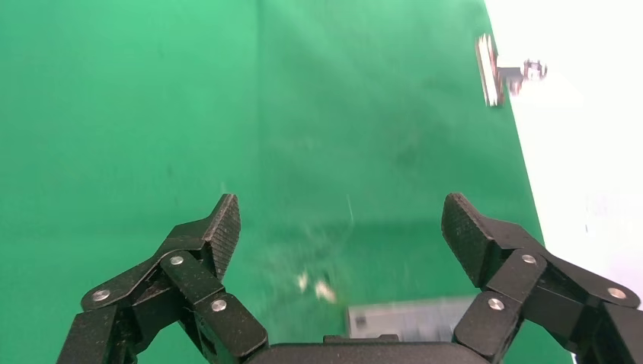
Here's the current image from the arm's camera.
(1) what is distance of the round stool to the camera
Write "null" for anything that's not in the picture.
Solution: null
